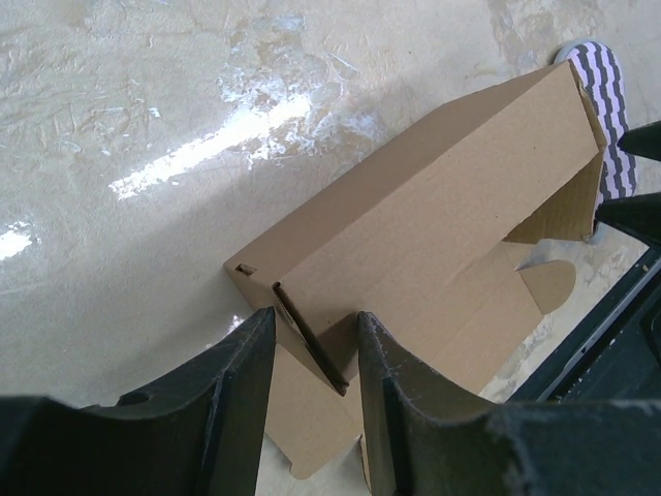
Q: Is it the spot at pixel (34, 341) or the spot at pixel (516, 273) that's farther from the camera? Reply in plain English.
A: The spot at pixel (516, 273) is farther.
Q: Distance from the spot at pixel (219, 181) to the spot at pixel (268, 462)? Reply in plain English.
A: roughly 16.0 centimetres
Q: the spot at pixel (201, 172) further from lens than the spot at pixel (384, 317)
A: Yes.
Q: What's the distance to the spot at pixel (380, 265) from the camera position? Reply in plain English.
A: About 15.0 centimetres from the camera.
